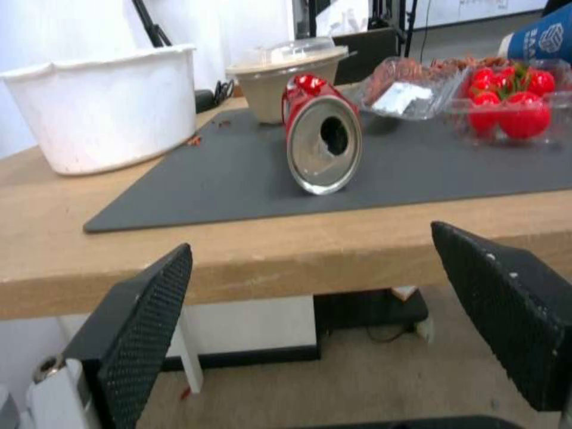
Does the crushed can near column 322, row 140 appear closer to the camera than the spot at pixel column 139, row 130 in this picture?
Yes

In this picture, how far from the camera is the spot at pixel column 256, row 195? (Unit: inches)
9.2 inches

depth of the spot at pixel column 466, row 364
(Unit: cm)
98.4 centimeters

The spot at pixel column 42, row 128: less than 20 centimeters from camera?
No

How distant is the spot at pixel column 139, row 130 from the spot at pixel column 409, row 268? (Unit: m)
0.312 meters

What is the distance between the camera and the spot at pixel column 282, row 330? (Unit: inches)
41.8 inches

